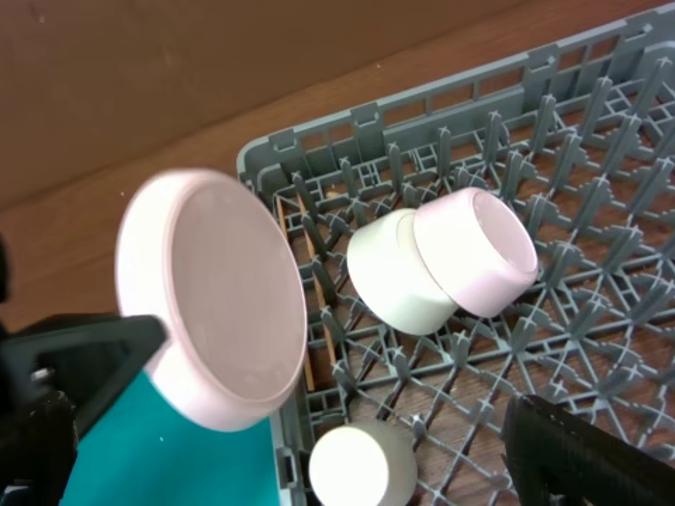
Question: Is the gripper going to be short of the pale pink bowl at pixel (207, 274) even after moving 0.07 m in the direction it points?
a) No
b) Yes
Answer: b)

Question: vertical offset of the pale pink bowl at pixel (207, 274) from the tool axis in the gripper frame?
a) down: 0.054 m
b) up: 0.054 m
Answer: a)

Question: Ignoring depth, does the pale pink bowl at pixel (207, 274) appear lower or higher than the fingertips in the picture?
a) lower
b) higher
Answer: b)

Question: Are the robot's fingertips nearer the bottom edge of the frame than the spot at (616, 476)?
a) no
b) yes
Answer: a)

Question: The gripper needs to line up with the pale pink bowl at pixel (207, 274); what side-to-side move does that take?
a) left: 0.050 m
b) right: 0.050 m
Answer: a)

